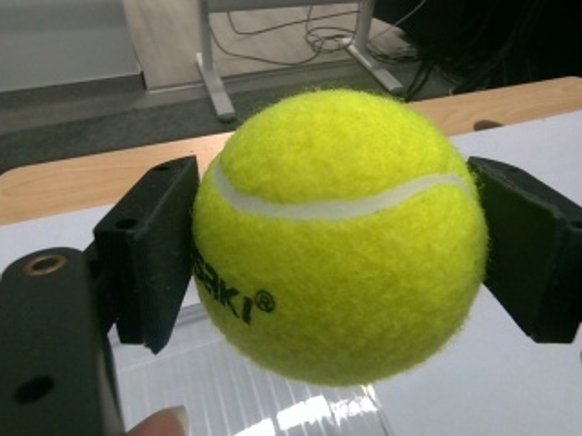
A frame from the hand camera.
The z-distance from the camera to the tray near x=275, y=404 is 235 mm.
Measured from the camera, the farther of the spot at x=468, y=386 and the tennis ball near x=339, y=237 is the spot at x=468, y=386.
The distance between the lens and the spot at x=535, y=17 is 1300 mm.
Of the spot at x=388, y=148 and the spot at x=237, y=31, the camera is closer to the spot at x=388, y=148.
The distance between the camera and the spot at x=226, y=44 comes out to 2031 mm.
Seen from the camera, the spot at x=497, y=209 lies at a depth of 94 mm.
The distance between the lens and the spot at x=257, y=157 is 84 mm.
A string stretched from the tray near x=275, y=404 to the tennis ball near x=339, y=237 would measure 193 mm.
